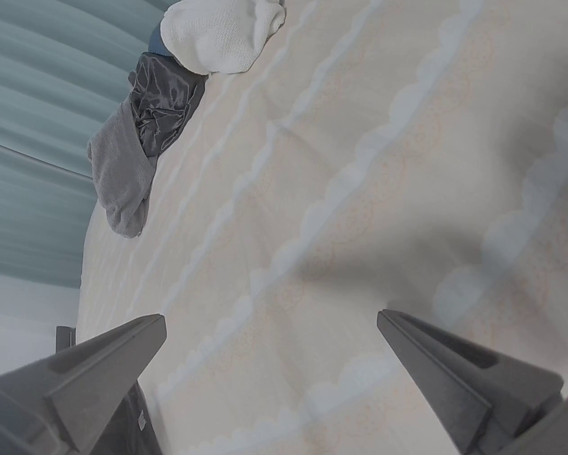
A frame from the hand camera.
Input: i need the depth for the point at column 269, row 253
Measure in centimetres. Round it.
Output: Close to 15 cm.
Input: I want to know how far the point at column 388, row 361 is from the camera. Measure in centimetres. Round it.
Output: Roughly 9 cm.
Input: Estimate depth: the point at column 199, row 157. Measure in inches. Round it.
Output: Around 10 in.
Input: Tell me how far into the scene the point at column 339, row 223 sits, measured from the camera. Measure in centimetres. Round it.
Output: Close to 12 cm.
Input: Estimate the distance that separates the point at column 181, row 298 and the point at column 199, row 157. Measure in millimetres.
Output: ~158 mm
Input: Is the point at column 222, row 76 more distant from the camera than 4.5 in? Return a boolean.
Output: true
